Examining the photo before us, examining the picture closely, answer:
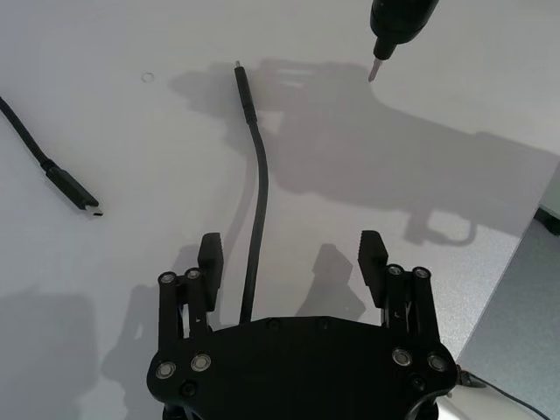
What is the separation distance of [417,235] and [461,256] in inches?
1.12

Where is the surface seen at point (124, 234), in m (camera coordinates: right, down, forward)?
(-0.082, 0.012, 0.183)

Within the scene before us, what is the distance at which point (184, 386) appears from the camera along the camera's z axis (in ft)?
0.321

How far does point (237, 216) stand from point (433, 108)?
156mm

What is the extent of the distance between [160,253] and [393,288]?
4.61 inches

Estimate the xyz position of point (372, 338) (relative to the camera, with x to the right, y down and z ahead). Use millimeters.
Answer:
(29, 40, 109)

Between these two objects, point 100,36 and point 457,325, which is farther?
point 100,36

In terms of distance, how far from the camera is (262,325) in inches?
4.48

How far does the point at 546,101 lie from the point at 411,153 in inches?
4.82

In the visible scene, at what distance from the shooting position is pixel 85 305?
16.8 centimetres

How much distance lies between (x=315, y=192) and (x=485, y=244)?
0.352ft

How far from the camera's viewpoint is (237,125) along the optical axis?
0.706 ft

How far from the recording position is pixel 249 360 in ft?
0.336

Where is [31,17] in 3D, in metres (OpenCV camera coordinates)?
(-0.167, -0.131, 0.230)

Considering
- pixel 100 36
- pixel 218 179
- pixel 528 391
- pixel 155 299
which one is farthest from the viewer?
pixel 528 391

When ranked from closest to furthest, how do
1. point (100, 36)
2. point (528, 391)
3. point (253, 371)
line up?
point (253, 371) < point (100, 36) < point (528, 391)

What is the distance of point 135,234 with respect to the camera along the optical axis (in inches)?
7.24

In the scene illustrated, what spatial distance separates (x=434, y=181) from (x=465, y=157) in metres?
0.031

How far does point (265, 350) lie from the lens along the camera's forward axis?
106mm

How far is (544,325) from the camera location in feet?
3.576

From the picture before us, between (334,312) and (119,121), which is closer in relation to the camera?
(334,312)

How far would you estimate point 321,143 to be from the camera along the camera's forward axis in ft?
0.712
